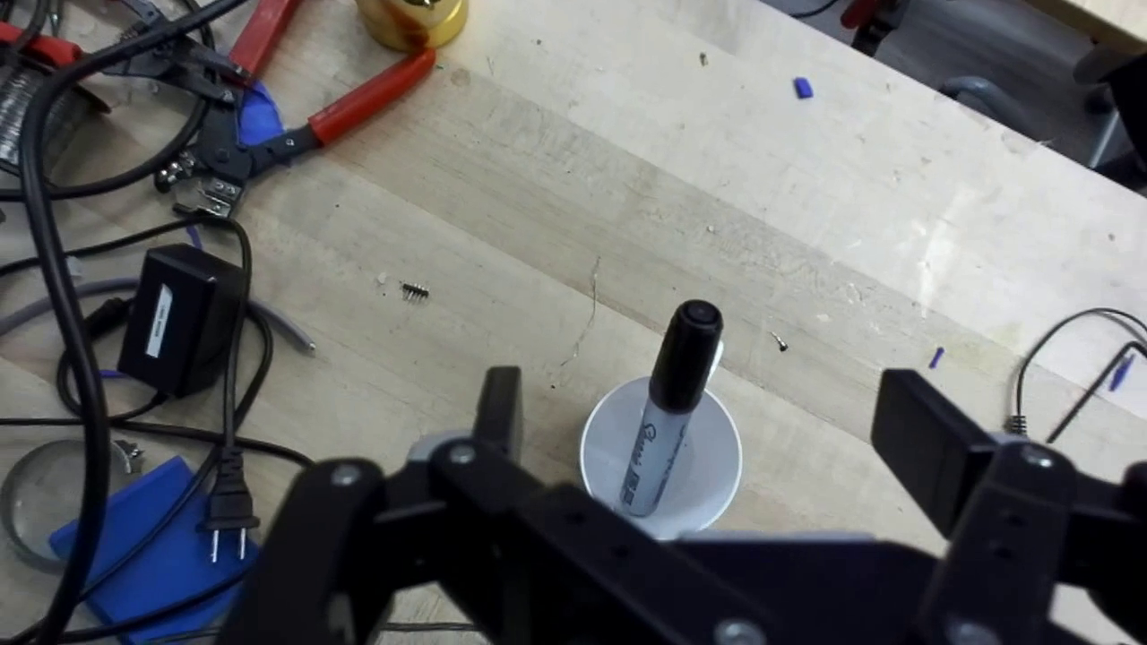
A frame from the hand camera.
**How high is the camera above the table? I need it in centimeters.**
37.6cm

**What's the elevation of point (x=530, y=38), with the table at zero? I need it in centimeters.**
0.0cm

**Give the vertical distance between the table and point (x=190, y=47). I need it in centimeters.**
1.8cm

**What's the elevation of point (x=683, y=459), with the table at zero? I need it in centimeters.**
6.0cm

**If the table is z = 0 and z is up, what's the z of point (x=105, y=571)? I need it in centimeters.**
1.8cm

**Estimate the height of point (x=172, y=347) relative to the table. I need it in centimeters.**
3.7cm

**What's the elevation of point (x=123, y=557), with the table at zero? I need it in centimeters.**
1.7cm

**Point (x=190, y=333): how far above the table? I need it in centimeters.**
4.1cm

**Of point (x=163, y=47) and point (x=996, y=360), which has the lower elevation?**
Point (x=996, y=360)

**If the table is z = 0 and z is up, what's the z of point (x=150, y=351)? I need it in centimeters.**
3.4cm

